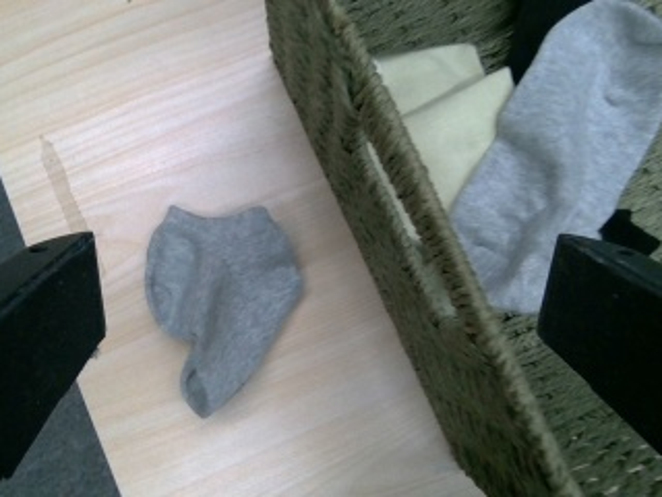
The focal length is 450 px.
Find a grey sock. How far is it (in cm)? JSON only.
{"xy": [565, 156], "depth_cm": 19.5}
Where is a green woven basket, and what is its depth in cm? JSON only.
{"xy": [387, 218], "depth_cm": 18.1}
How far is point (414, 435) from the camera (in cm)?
23.9
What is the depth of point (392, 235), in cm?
18.6
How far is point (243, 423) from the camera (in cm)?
24.1
